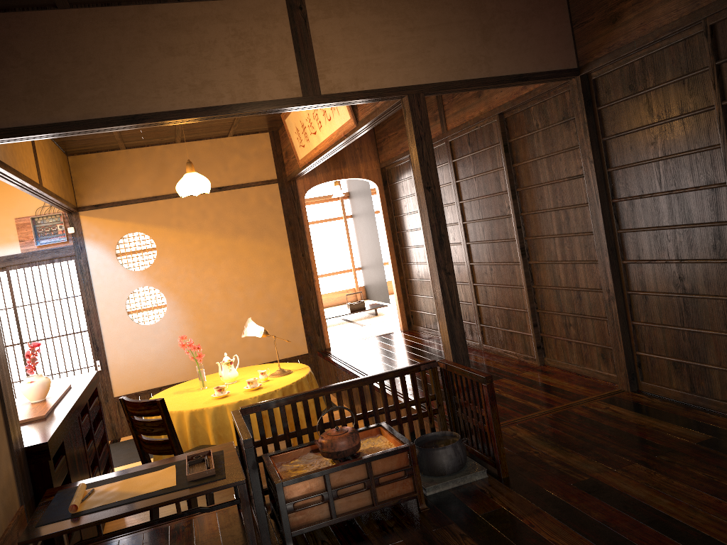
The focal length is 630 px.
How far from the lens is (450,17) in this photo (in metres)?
3.65

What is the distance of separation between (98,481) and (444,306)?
6.50ft

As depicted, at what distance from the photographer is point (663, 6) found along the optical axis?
10.5 ft

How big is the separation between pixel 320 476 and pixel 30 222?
16.7 feet

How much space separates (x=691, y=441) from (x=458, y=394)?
45.0 inches

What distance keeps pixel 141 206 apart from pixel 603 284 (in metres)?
4.87

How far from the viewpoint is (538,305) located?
493cm

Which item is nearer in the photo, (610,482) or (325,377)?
(610,482)

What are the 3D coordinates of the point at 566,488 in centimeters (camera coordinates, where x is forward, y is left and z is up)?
(280, -90, -104)

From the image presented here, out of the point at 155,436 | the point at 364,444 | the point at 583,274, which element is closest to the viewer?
the point at 364,444

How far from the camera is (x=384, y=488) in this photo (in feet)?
9.23

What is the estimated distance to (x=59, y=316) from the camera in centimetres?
820

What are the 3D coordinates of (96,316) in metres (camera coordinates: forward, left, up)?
(6.66, 2.82, -0.65)

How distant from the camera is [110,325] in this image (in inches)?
264

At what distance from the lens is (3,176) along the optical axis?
3890 mm

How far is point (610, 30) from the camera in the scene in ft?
11.8

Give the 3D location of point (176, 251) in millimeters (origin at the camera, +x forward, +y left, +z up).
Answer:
(6908, 2054, 30)

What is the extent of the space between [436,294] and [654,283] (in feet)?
4.22

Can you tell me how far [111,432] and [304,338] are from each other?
2287 millimetres

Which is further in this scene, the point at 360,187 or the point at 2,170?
the point at 360,187

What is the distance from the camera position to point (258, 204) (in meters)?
7.18

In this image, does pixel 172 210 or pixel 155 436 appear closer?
pixel 155 436

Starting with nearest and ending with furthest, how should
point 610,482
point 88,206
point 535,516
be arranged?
point 535,516, point 610,482, point 88,206
